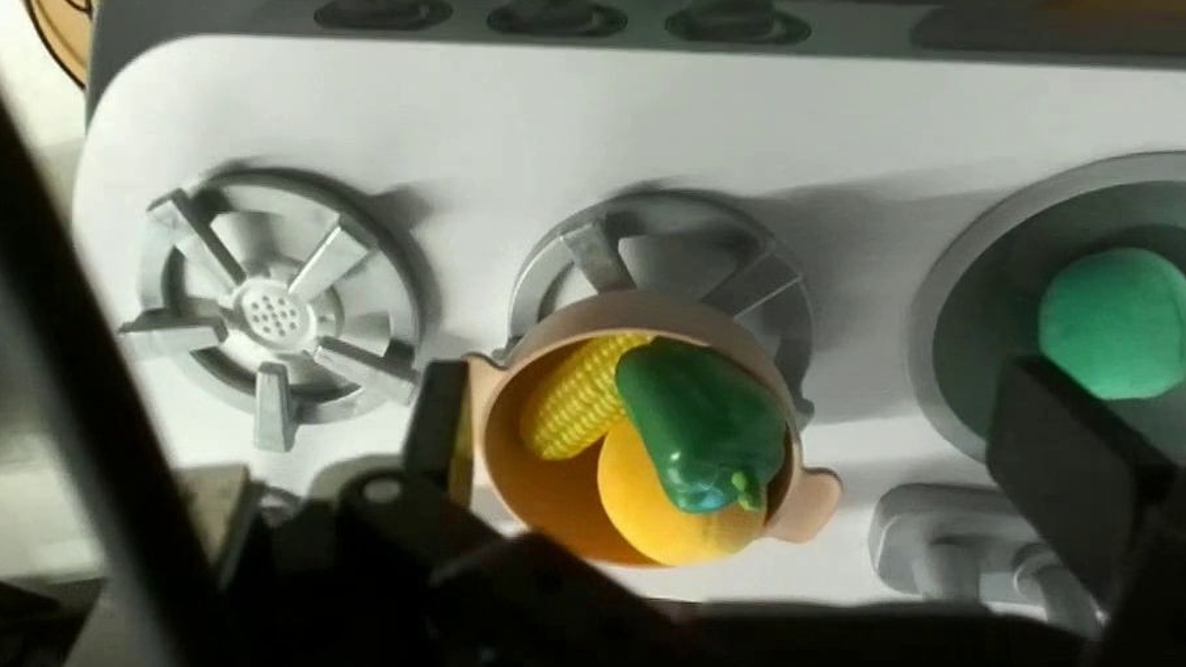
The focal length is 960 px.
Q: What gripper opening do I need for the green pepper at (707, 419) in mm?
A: The green pepper at (707, 419) measures 44 millimeters across.
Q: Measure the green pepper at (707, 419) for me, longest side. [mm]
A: The longest visible dimension of the green pepper at (707, 419) is 62 millimeters.
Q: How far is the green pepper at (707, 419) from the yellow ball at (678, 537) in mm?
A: Measured in 3D, the distance from the green pepper at (707, 419) to the yellow ball at (678, 537) is 66 millimeters.
